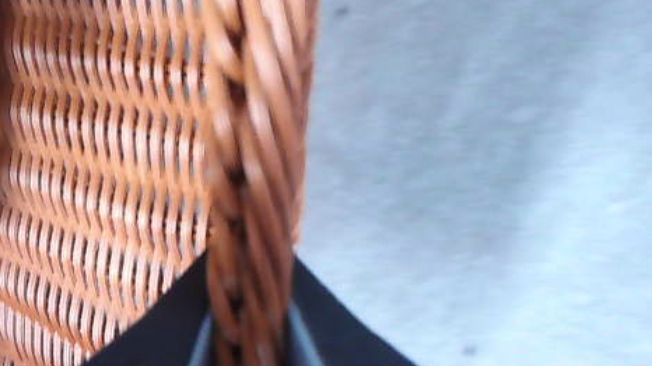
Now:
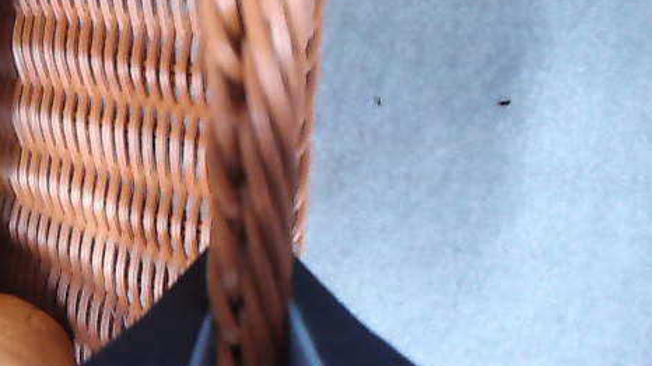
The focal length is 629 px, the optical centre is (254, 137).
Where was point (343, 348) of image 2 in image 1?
on the gripper
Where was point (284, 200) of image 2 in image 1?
moved
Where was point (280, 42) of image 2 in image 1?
moved
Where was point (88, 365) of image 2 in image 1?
on the gripper
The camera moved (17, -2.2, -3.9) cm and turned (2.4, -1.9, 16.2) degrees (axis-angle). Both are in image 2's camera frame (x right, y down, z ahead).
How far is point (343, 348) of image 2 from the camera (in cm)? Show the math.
In image 1: it moves with the camera, so can't triangulate
Depth ~ 8.8 cm
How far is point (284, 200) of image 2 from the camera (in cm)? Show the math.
In image 1: it moved, so can't triangulate
Depth ~ 9.7 cm
